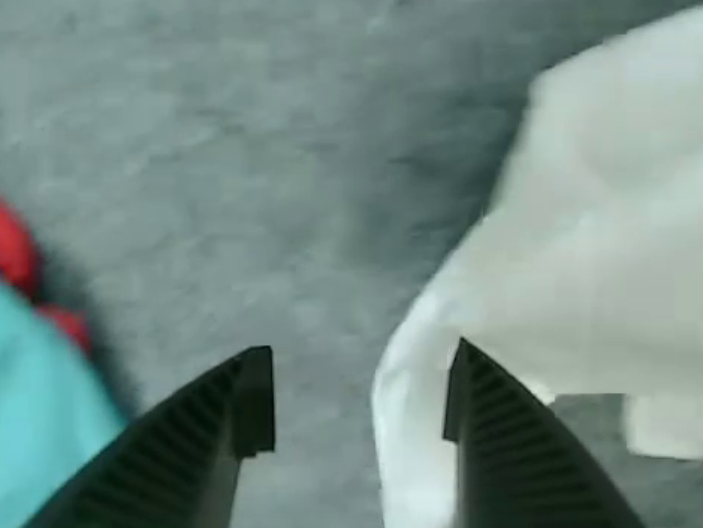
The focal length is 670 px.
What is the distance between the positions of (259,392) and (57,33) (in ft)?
0.43

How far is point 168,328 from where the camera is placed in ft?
0.65

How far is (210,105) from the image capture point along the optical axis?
0.19 metres

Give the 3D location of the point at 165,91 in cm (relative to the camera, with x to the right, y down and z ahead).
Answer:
(-5.3, -4.9, 18.8)

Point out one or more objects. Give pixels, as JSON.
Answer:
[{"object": "white shirt", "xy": [645, 235]}]

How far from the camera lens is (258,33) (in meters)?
0.18

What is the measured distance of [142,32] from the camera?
0.19 metres

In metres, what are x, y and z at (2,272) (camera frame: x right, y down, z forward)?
(-0.098, 0.003, 0.185)

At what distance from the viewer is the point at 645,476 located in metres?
0.20

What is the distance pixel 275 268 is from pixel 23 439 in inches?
3.28

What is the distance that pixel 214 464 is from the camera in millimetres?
100

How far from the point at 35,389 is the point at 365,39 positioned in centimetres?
13.1

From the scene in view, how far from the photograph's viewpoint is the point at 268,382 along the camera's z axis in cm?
12.2

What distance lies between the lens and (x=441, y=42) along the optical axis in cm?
18.3

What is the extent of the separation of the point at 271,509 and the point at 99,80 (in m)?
0.14
